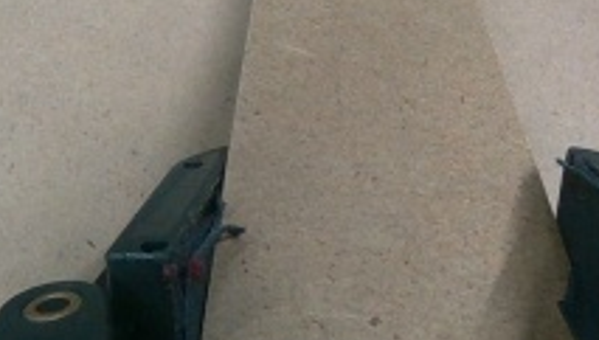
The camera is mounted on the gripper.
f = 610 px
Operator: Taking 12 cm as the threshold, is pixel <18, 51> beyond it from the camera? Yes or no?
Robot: yes
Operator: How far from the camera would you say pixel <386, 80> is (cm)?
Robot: 10.6 cm
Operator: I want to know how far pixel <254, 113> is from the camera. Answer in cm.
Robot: 10.1 cm
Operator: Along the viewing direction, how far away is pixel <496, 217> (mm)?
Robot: 91 mm
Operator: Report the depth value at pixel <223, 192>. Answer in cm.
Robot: 9.0 cm
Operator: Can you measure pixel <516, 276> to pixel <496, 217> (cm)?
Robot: 1.0 cm
